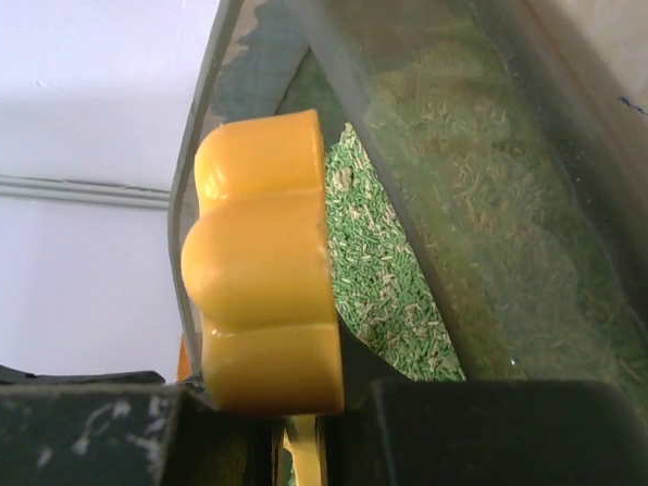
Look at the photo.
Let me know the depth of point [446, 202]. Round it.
Approximately 8 cm.
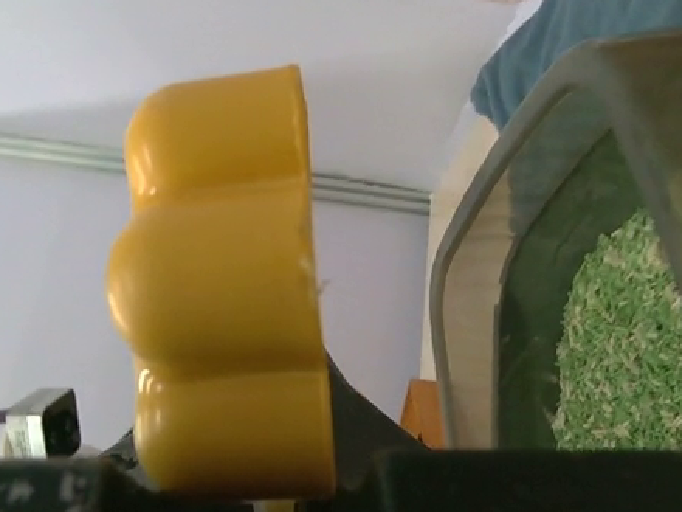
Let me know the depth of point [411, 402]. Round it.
Approximately 66 cm.
